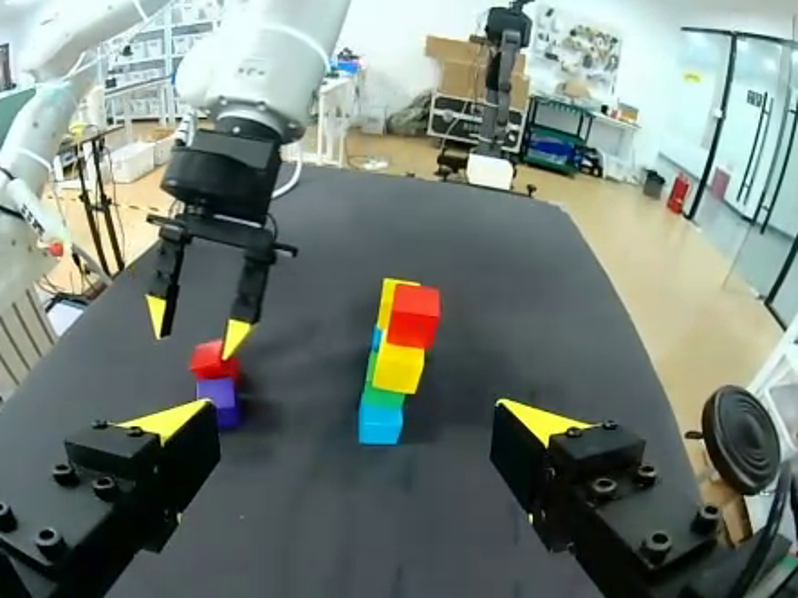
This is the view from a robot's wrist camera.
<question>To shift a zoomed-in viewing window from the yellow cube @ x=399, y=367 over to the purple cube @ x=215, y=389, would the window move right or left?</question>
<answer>left</answer>
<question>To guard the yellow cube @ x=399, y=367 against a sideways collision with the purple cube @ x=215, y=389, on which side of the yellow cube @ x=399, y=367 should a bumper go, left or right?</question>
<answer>left</answer>
